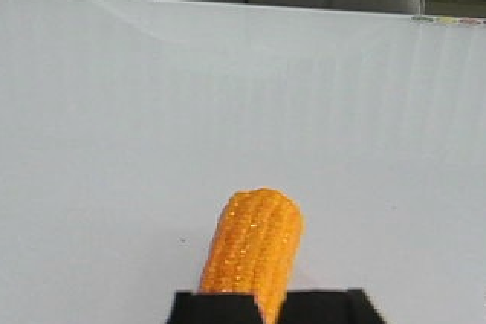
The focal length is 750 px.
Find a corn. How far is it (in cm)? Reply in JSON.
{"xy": [252, 242], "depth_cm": 37.8}
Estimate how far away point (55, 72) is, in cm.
66.1
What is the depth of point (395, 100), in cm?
66.1
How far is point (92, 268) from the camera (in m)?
0.42
